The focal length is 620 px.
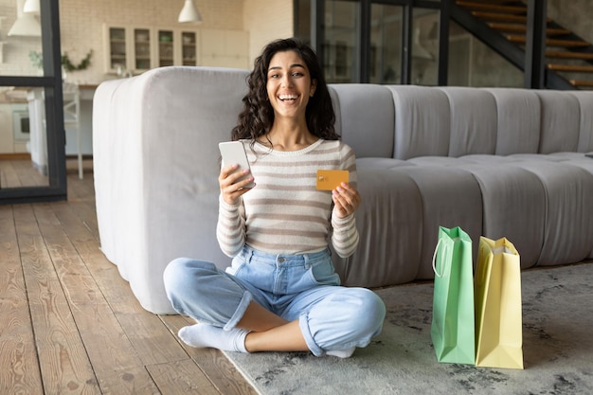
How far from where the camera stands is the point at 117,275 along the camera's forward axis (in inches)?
91.2

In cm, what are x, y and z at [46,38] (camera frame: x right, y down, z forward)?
(-172, -110, 424)

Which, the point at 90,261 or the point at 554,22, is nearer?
the point at 90,261

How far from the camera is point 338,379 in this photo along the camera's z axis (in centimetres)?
140

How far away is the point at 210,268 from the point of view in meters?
1.51

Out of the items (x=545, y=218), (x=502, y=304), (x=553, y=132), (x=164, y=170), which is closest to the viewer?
(x=502, y=304)

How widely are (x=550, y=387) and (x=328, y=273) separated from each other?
0.58m

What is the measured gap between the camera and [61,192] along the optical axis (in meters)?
4.29

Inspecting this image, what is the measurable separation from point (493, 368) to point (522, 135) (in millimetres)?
1850

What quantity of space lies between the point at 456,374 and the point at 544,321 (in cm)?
51

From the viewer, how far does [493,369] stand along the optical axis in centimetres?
146

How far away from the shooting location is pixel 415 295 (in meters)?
2.05

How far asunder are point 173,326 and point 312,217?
0.55m

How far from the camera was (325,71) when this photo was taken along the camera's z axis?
235 inches

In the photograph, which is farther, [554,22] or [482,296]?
[554,22]

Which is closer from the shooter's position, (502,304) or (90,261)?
(502,304)

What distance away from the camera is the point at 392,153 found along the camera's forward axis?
9.08 feet

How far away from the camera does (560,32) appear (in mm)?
6695

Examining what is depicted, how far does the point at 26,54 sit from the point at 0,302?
2687 mm

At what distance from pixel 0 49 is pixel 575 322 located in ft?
12.5

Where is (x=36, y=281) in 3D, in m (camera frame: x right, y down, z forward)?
(-0.95, 0.31, 2.24)

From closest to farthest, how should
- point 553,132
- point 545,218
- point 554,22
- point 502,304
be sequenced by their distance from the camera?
point 502,304 → point 545,218 → point 553,132 → point 554,22

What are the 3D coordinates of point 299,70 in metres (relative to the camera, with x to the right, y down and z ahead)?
(0.01, -0.32, 1.56)
